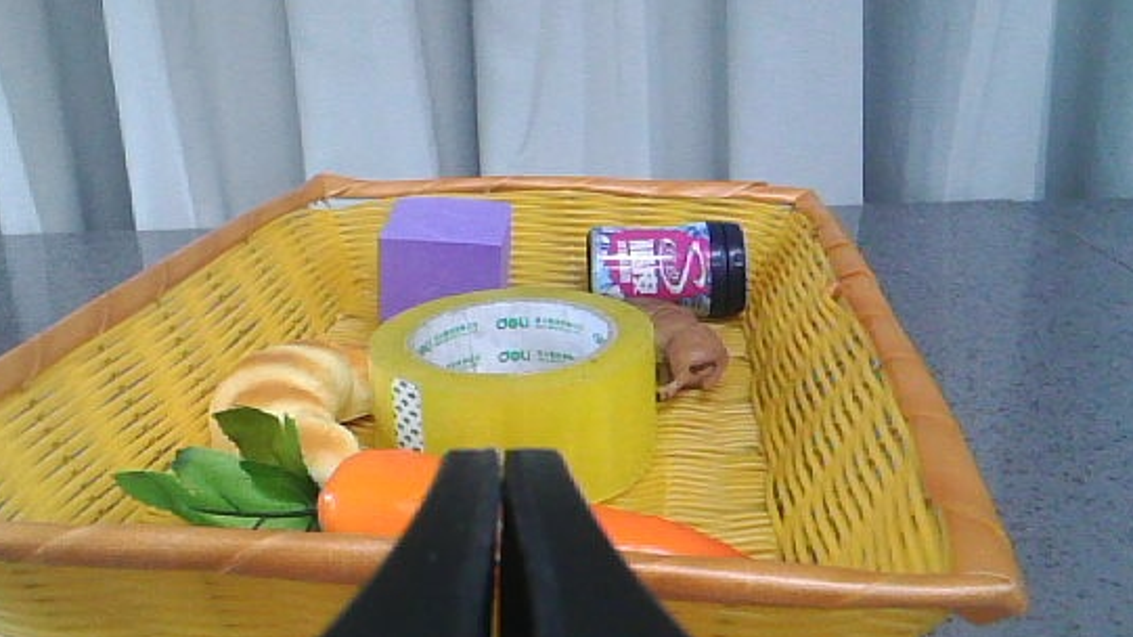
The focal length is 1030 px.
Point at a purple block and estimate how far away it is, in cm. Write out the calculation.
Pixel: (447, 252)
Edge pixels: (380, 258), (509, 258)
Size in pixels = 509 - 380 = 129 px
Real size ≈ 6.2 cm
Depth = focal length · real size / size in pixels = 1030 · 6.2 / 129 = 49.5 cm
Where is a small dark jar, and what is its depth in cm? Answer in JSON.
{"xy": [669, 267], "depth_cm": 51.1}
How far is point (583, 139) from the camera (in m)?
0.740
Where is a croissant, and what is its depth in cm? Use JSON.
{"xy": [290, 390], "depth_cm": 38.0}
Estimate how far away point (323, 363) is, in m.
0.410
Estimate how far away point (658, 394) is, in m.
0.432
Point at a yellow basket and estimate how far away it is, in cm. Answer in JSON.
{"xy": [26, 374], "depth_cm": 33.3}
